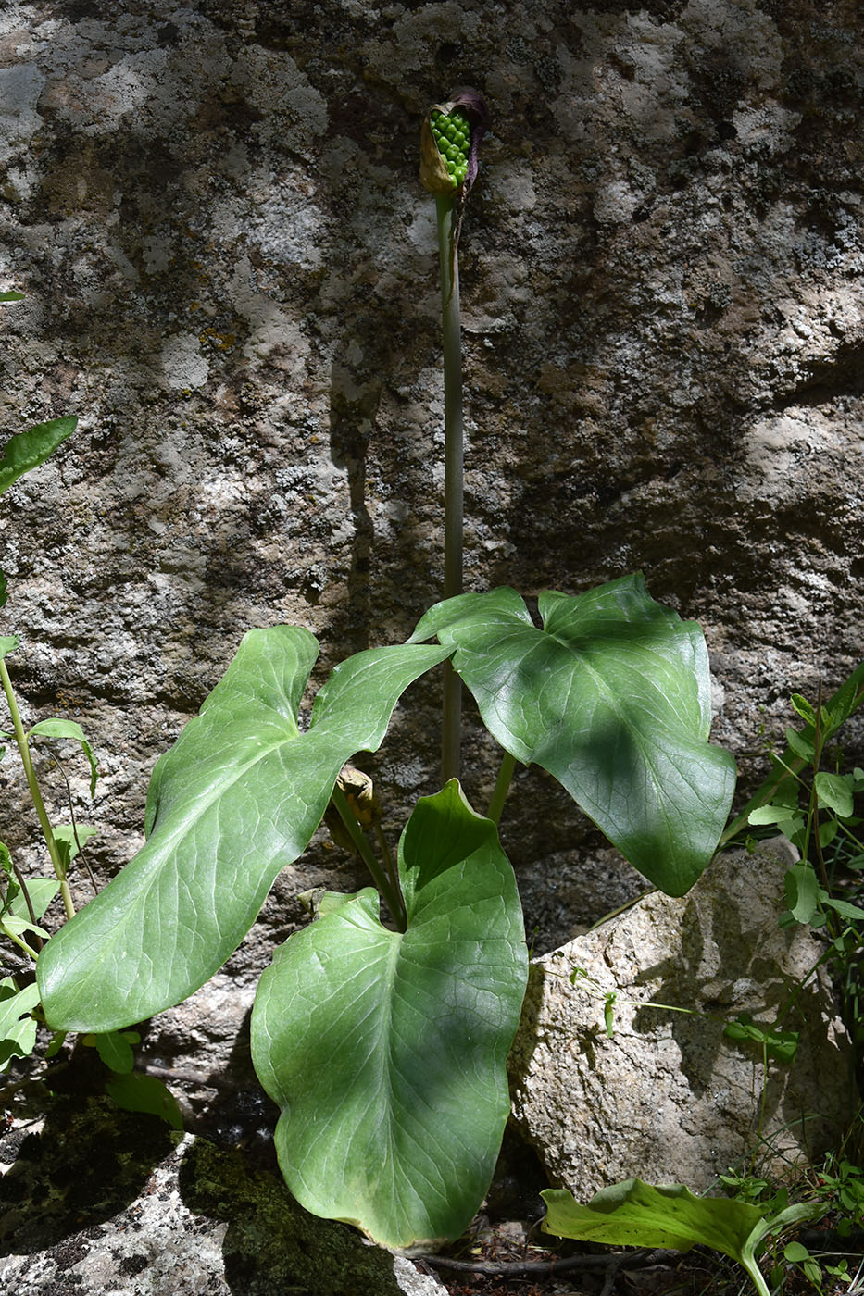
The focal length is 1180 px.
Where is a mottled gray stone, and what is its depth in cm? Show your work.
Location: (677, 1053)
Opposite edges: (537, 1147), (815, 940)
Size in pixels = √((815 − 537)² + (1147 − 940)²) = 347 px
Real size ≈ 15.8 cm
Depth = focal length × real size / size in pixels = 1180 × 15.8 / 347 = 53.7 cm
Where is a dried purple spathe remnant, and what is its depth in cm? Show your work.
Location: (431, 149)
Opposite edges: (436, 192), (469, 88)
Size in pixels = √((469 − 436)² + (192 − 88)²) = 109 px
Real size ≈ 4.8 cm
Depth = focal length × real size / size in pixels = 1180 × 4.8 / 109 = 52.0 cm
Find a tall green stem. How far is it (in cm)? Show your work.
Location: (450, 469)
Opposite edges: (445, 194), (456, 775)
Size in pixels = √((456 − 445)² + (775 − 194)²) = 581 px
Real size ≈ 26.9 cm
Depth = focal length × real size / size in pixels = 1180 × 26.9 / 581 = 54.6 cm
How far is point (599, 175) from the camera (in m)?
0.596
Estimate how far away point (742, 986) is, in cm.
54.7
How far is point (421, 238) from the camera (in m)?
0.586
